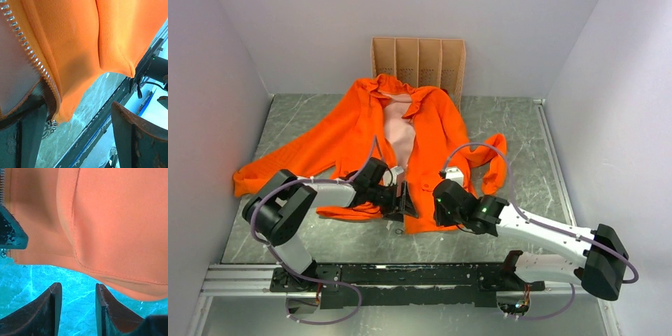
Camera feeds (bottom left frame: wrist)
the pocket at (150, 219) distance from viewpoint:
0.167 m
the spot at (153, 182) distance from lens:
0.160 m
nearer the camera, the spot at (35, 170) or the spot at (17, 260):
the spot at (35, 170)
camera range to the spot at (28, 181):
0.199 m
